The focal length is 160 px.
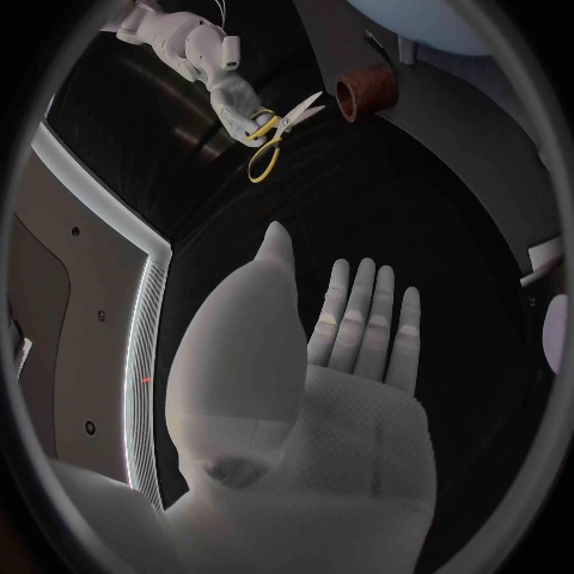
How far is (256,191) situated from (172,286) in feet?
3.08

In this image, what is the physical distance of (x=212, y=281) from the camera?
3.020 ft

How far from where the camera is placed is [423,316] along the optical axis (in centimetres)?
41.5

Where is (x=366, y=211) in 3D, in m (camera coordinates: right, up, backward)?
(0.336, 0.261, -0.618)

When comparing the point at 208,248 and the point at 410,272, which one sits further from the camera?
the point at 208,248

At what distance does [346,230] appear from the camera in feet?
2.08

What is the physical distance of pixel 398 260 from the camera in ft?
1.66

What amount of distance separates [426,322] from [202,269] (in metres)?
1.21

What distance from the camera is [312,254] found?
2.206ft

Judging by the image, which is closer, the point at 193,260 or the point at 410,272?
the point at 410,272

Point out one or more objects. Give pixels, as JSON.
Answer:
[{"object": "cup", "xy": [365, 90]}]

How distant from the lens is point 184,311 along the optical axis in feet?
3.19

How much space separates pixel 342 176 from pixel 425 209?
41.4 centimetres

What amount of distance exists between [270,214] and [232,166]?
2.102 ft

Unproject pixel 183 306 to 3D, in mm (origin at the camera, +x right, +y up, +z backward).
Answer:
(-734, -110, -998)

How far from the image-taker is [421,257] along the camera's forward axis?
46.5 cm

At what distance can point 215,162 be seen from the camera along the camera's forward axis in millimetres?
1057

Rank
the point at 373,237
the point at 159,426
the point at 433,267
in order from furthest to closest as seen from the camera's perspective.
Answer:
the point at 159,426 → the point at 373,237 → the point at 433,267
